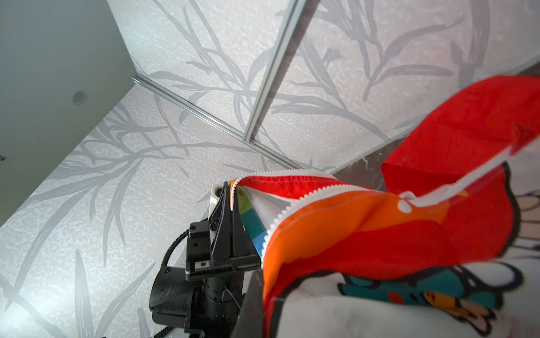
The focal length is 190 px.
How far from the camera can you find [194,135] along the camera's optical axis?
857 millimetres

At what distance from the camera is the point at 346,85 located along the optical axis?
50.2cm

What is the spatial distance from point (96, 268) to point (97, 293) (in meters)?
0.07

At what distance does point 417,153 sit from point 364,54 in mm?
235

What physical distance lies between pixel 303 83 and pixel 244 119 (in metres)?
0.32

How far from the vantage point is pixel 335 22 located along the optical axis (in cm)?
40.2

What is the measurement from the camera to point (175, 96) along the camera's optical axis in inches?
33.73

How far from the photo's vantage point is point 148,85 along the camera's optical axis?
0.85 m

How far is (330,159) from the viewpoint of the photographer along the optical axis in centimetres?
77.9

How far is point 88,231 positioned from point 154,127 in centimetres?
42.9

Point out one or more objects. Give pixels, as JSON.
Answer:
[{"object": "jacket", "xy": [380, 234]}]

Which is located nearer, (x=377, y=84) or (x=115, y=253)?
(x=377, y=84)

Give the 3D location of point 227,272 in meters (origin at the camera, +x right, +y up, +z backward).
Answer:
(-0.043, -0.114, -0.228)

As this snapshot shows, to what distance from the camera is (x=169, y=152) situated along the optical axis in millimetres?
809

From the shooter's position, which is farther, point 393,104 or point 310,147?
point 310,147

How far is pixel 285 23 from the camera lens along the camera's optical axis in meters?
0.41

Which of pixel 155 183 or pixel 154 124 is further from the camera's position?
pixel 154 124

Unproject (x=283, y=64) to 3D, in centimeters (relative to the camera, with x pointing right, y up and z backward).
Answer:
(5.5, 27.6, -52.8)
